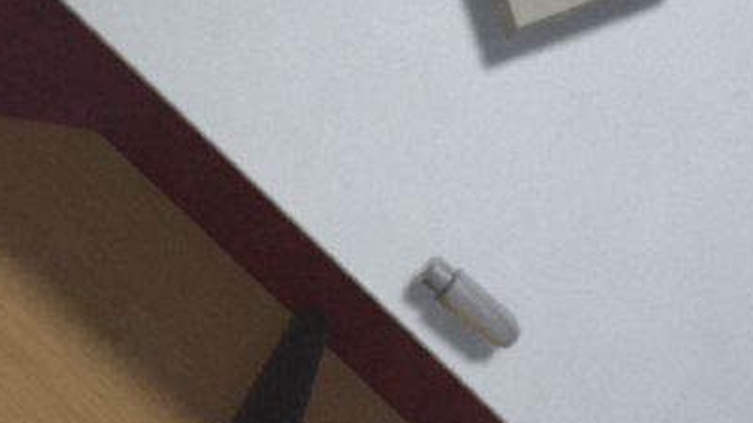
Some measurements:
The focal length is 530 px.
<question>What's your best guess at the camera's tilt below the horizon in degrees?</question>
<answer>86 deg</answer>
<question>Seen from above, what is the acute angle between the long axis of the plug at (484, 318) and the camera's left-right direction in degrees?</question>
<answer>40 deg</answer>
